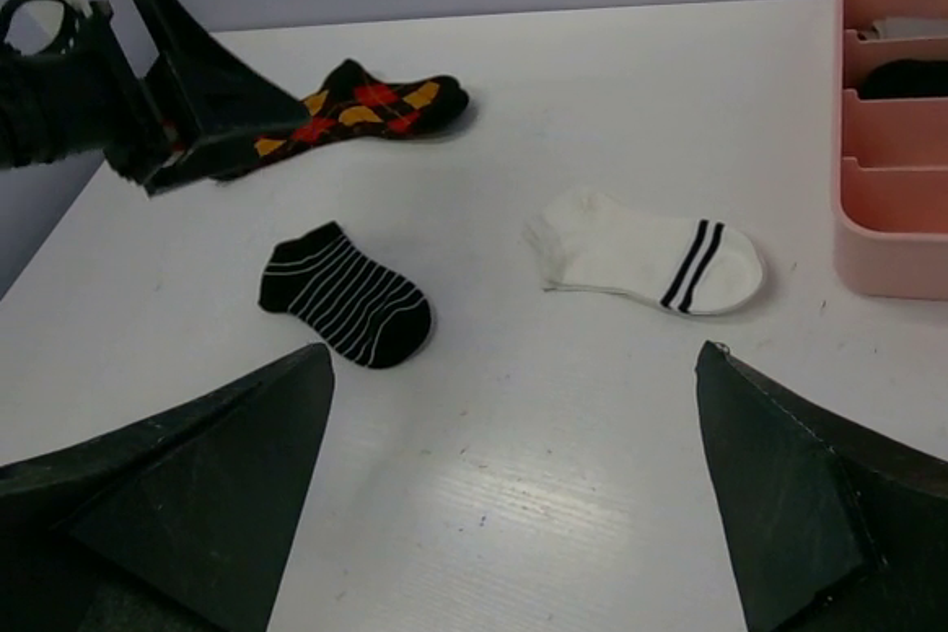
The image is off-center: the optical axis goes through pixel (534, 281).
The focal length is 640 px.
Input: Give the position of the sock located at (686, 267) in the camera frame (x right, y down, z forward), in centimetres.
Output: (11.3, -1.0, 47.3)
